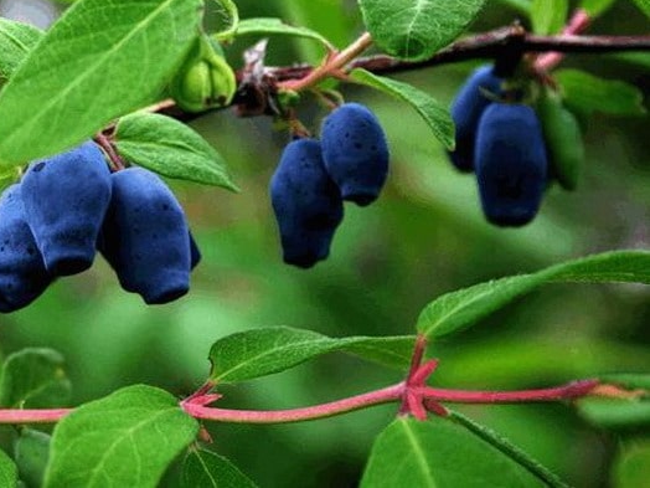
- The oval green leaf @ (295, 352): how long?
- I'd say 0.030 m.
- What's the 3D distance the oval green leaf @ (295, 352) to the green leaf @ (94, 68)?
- Roughly 0.058 m in a straight line.
